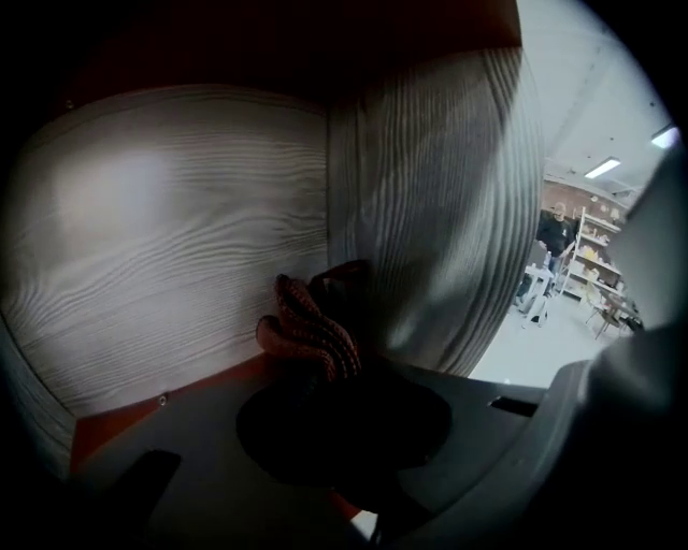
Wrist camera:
Q: The surface at (333, 192) vs the bunched reddish-brown cloth at (309, 326), which is nearer the lens?
A: the bunched reddish-brown cloth at (309, 326)
Q: The upright divider at (431, 203) is it farther from camera than the surface at (252, 232)?
A: no
Q: Please tell me the depth of the surface at (297, 143) as seen from the camera.
A: 9.9 centimeters
